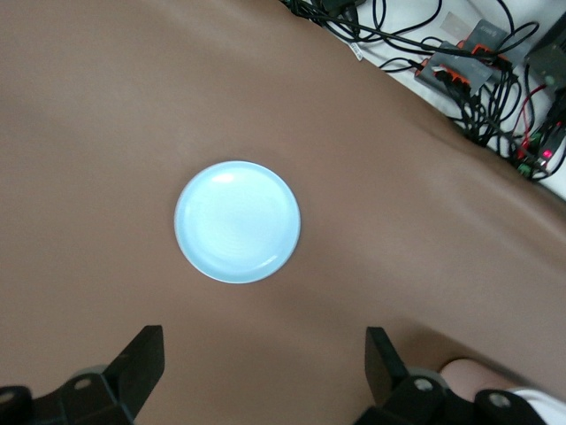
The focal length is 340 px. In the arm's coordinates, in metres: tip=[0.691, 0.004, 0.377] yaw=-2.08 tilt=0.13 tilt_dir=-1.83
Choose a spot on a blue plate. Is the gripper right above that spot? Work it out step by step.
Blue plate: at (237, 221)
Where the gripper would land: (249, 243)
Gap right in the image ≈ -0.018 m
Gap up in the image ≈ 0.034 m
Image right, in the arm's axes = (cos(yaw), sin(yaw)) = (cos(-2.08), sin(-2.08)) = (-0.487, -0.873)
Image up, in the arm's axes = (-sin(yaw), cos(yaw)) = (0.873, -0.487)
Move = gap right × image right + gap up × image up = -0.018 × (-0.487, -0.873) + 0.034 × (0.873, -0.487) = (0.038, -0.001) m
New position = tip + move = (0.691, 0.004) + (0.038, -0.001) = (0.729, 0.003) m
Distance to move = √(0.038² + (-0.001)²) = 0.038 m
Lined up (within 0.02 m)? 0.038 ≥ 0.02, so no
